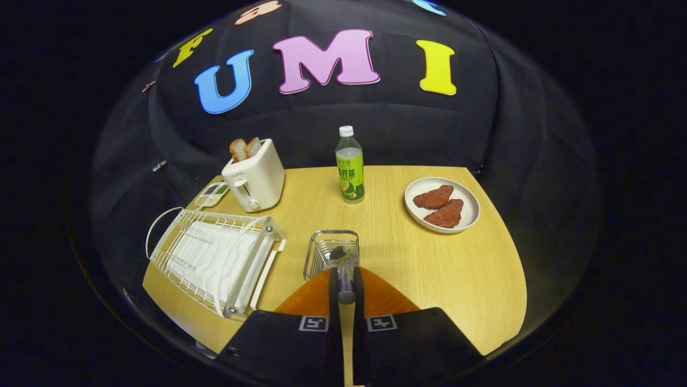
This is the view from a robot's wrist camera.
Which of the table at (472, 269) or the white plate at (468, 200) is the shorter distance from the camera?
table
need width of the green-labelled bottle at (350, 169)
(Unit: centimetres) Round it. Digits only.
6
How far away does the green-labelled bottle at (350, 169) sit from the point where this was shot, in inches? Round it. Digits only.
15
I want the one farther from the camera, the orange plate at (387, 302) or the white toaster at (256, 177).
white toaster
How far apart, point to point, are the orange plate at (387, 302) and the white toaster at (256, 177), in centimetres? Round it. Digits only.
42
